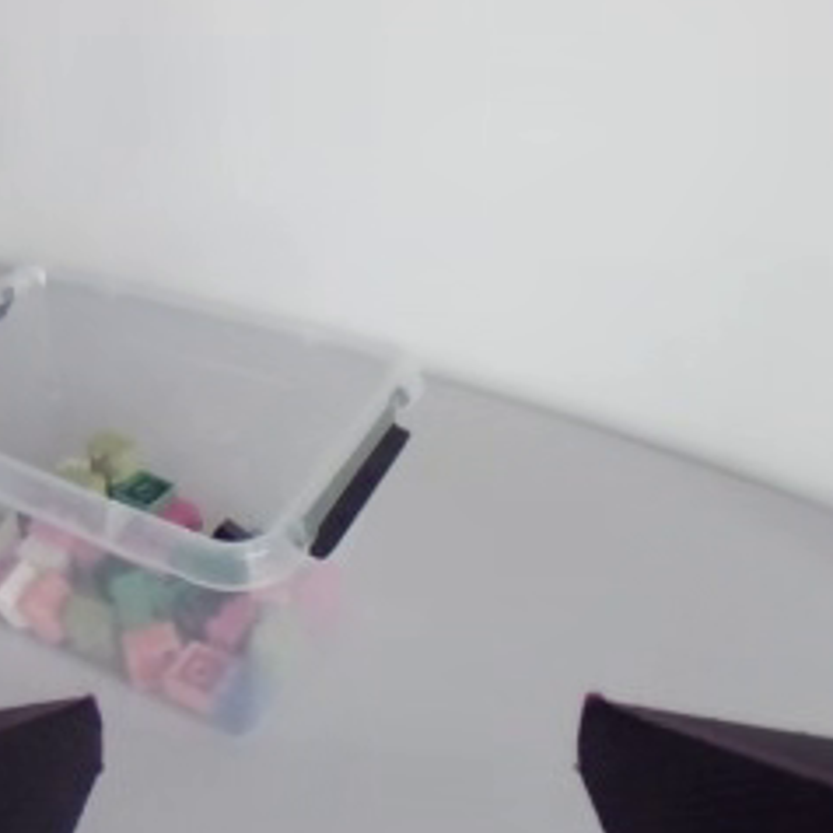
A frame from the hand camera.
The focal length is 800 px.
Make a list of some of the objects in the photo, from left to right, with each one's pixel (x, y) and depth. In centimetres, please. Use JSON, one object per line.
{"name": "pink cube", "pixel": [43, 603], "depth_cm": 42.8}
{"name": "pink cube", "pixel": [68, 547], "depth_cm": 36.5}
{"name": "green cube", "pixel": [89, 621], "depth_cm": 41.5}
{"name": "green cube", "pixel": [113, 456], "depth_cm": 52.2}
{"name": "green cube", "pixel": [138, 596], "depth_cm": 36.9}
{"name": "pink cube", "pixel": [148, 652], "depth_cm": 40.9}
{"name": "pink cube", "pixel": [197, 677], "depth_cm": 40.3}
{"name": "pink cube", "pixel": [229, 628], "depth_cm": 35.3}
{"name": "green cube", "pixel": [278, 638], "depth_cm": 40.5}

